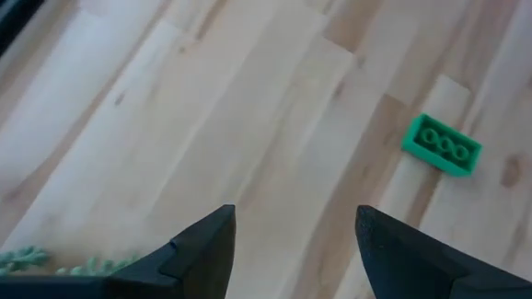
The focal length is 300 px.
Query: Estimate the distance from the fingertips to the green brick. A rough figure will do.
Result: About 22 centimetres
